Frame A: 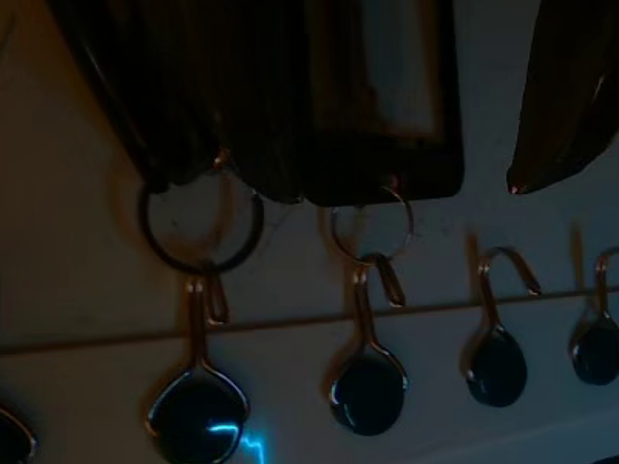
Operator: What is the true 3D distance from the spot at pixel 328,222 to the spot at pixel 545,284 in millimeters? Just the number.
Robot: 78
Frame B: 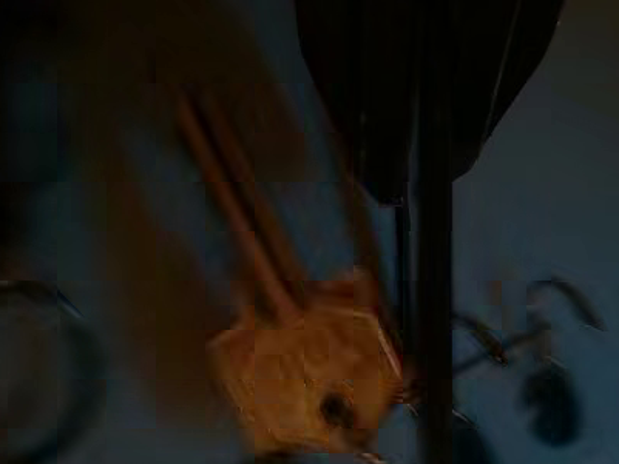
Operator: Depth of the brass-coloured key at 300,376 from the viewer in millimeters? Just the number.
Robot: 115
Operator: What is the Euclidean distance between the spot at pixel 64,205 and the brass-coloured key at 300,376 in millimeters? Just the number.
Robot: 51
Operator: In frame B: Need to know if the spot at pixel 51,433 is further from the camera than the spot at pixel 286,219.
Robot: no
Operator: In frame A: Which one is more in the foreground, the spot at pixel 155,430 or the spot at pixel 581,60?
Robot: spot at pixel 581,60
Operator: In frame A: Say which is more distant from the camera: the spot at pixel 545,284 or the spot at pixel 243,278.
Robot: spot at pixel 545,284
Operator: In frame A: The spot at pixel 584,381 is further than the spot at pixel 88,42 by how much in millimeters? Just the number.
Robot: 69
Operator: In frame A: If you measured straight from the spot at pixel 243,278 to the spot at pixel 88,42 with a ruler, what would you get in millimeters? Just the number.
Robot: 59
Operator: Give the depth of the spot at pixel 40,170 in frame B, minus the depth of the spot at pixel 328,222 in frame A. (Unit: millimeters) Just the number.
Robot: -58
